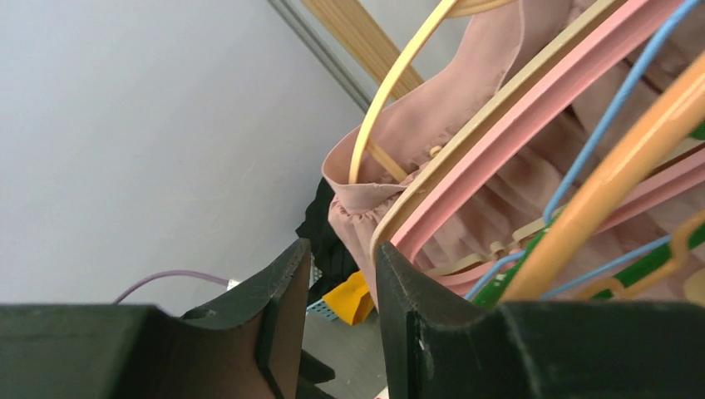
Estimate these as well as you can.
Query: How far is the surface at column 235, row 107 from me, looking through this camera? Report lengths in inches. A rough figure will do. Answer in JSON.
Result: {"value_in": 30}
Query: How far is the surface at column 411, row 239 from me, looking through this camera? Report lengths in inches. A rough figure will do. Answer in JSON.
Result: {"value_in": 8}
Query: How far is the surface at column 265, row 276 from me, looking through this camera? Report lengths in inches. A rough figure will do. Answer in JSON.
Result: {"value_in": 4}
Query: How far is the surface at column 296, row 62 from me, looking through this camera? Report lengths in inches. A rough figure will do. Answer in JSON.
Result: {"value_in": 32}
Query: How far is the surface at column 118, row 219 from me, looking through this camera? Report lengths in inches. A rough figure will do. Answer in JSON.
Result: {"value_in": 27}
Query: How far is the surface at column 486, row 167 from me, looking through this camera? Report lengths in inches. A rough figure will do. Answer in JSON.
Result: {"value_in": 7}
